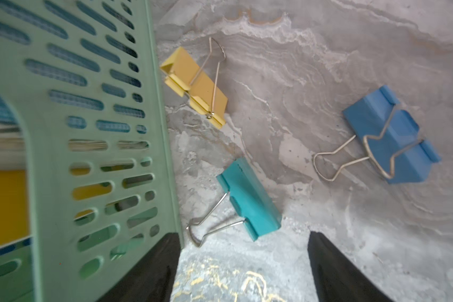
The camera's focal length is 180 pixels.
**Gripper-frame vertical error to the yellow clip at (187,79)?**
up by 0.070 m

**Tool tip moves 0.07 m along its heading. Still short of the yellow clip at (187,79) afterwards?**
no

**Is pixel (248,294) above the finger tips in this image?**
no

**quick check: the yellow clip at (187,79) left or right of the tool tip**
left

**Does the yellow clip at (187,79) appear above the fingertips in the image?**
yes

